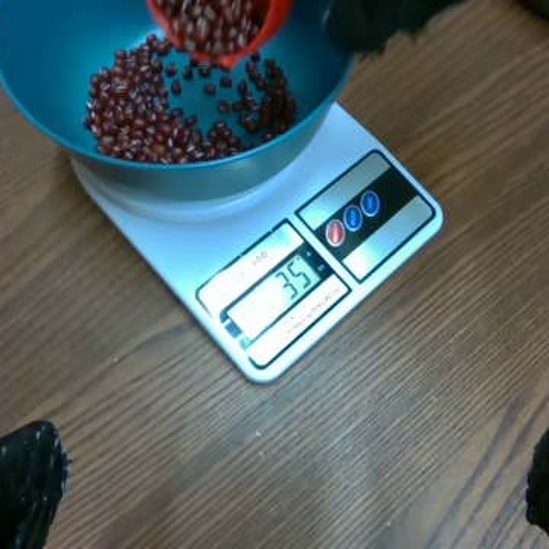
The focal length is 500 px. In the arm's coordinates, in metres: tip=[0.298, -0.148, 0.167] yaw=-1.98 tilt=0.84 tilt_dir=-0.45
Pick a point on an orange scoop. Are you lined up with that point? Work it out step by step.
Orange scoop: at (269, 28)
Spot straight below the gripper: (287, 464)
Error right in the image: about -0.014 m
Error up in the image: about 0.166 m
Image right, in the arm's axes = (cos(yaw), sin(yaw)) = (cos(-1.98), sin(-1.98)) = (-0.398, -0.917)
Image up, in the arm's axes = (-sin(yaw), cos(yaw)) = (0.917, -0.398)
Move = error right * image right + error up * image up = -0.014 * (-0.398, -0.917) + 0.166 * (0.917, -0.398) = (0.158, -0.053) m
Target = tip + move = (0.298, -0.148) + (0.158, -0.053) = (0.456, -0.201) m
Distance to move = sqrt(0.158^2 + (-0.053)^2) = 0.167 m
Lined up (within 0.02 m)? 0.167 >= 0.02, so no
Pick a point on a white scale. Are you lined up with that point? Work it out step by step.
White scale: at (272, 256)
Spot straight below the gripper: (287, 464)
Error right in the image: about -0.012 m
Error up in the image: about 0.107 m
Image right, in the arm's axes = (cos(yaw), sin(yaw)) = (cos(-1.98), sin(-1.98)) = (-0.398, -0.917)
Image up, in the arm's axes = (-sin(yaw), cos(yaw)) = (0.917, -0.398)
Move = error right * image right + error up * image up = -0.012 * (-0.398, -0.917) + 0.107 * (0.917, -0.398) = (0.103, -0.032) m
Target = tip + move = (0.298, -0.148) + (0.103, -0.032) = (0.401, -0.180) m
Distance to move = sqrt(0.103^2 + (-0.032)^2) = 0.108 m
Lined up (within 0.02 m)? 0.108 >= 0.02, so no
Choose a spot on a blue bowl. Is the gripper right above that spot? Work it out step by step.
Blue bowl: at (55, 37)
Spot straight below the gripper: (287, 464)
Error right in the image: about -0.128 m
Error up in the image: about 0.205 m
Image right, in the arm's axes = (cos(yaw), sin(yaw)) = (cos(-1.98), sin(-1.98)) = (-0.398, -0.917)
Image up, in the arm's axes = (-sin(yaw), cos(yaw)) = (0.917, -0.398)
Move = error right * image right + error up * image up = -0.128 * (-0.398, -0.917) + 0.205 * (0.917, -0.398) = (0.239, 0.036) m
Target = tip + move = (0.298, -0.148) + (0.239, 0.036) = (0.537, -0.112) m
Distance to move = sqrt(0.239^2 + 0.036^2) = 0.242 m
Lined up (within 0.02 m)? 0.242 >= 0.02, so no
